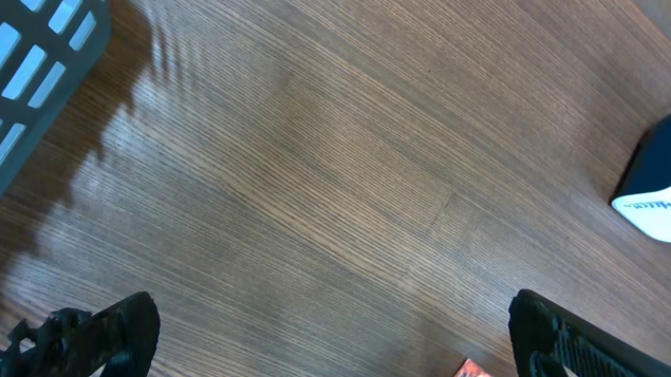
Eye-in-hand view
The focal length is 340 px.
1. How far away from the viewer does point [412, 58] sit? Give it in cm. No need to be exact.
~29 cm
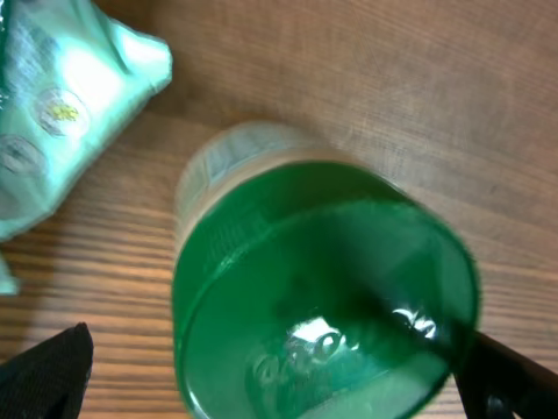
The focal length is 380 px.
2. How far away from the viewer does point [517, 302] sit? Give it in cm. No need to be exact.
~21 cm
